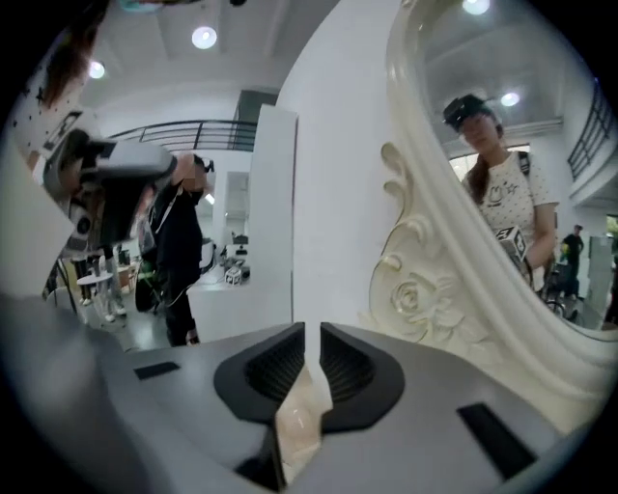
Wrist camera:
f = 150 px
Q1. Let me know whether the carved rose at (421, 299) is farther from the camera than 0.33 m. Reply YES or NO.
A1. NO

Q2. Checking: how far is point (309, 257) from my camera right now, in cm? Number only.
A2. 63.3

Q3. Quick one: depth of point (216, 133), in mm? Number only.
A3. 2379

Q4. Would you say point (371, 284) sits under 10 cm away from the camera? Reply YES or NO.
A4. NO

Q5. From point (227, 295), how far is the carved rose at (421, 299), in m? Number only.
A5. 0.867

